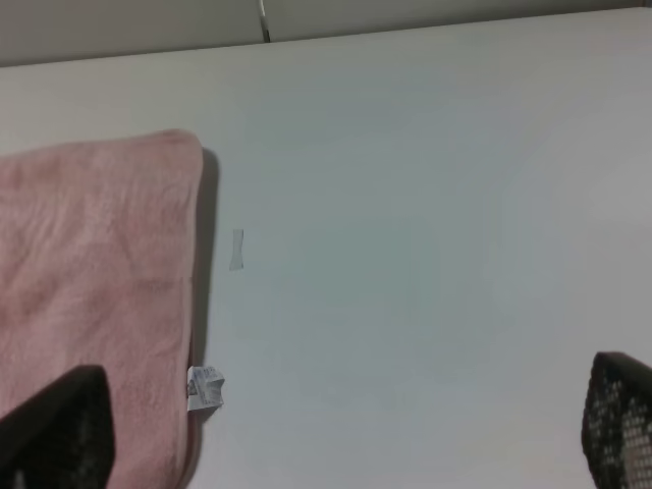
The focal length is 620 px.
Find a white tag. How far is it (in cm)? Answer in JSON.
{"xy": [206, 388], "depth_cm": 40.0}
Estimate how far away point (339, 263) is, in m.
0.463
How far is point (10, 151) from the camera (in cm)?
57.4
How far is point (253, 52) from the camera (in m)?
0.647
